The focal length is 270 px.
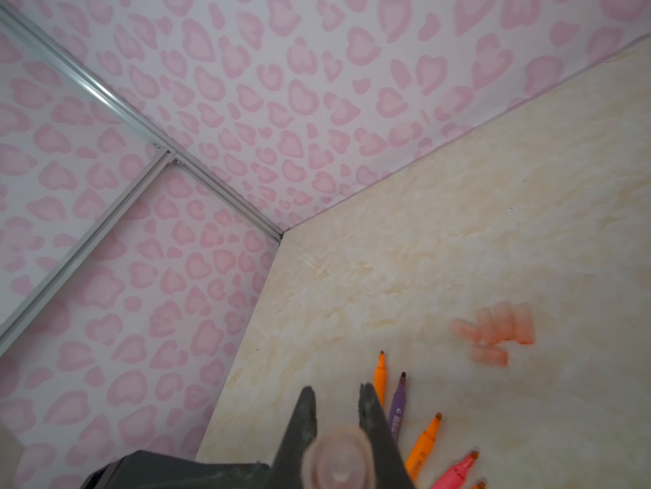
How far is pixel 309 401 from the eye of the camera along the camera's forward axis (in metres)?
0.084

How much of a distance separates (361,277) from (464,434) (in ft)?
0.934

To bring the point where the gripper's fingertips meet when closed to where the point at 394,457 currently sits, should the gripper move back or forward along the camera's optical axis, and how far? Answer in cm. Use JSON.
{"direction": "back", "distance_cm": 3.2}

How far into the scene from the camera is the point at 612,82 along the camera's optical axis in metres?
0.367

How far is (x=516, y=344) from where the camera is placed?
0.927 ft

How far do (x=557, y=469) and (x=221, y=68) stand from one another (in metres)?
0.778

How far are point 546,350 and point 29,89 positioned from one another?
1030mm

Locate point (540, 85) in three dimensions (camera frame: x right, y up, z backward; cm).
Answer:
(37.8, 25.9, -46.6)

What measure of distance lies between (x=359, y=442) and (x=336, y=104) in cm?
62.2

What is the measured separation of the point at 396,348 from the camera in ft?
1.256

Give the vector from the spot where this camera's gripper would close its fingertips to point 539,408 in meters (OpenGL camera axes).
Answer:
(0.195, -0.090, -0.150)

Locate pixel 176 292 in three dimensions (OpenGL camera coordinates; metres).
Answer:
(-0.385, -0.117, -0.728)

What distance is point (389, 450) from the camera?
64mm

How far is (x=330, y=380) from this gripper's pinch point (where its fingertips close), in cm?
37.6

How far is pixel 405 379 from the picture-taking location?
34.4cm

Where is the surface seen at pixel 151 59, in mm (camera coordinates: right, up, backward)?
(-389, 390, -633)

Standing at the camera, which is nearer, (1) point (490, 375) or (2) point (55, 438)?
(1) point (490, 375)

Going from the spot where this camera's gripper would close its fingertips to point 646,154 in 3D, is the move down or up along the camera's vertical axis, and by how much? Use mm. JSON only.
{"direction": "up", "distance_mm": 145}

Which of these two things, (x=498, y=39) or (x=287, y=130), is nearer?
(x=498, y=39)

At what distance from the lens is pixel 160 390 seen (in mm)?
651

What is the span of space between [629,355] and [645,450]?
0.065 metres

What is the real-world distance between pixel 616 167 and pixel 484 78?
0.268 meters

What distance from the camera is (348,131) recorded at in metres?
0.633

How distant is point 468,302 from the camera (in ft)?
1.132

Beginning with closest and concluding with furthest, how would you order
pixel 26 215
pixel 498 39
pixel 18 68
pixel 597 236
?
pixel 597 236 < pixel 498 39 < pixel 26 215 < pixel 18 68

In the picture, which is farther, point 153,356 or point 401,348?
point 153,356

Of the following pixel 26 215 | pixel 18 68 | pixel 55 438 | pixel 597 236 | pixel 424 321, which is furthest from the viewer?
pixel 18 68
